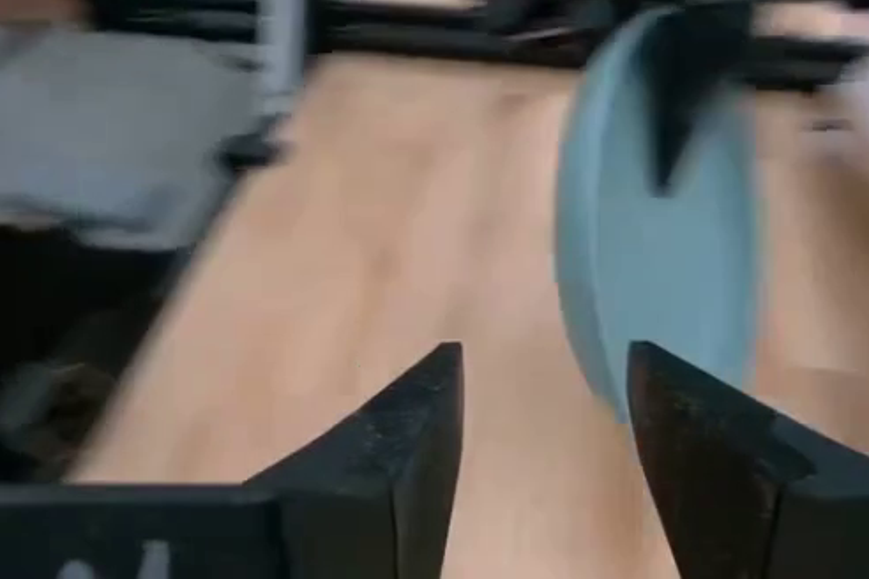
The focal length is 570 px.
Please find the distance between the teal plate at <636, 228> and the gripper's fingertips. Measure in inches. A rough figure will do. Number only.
5
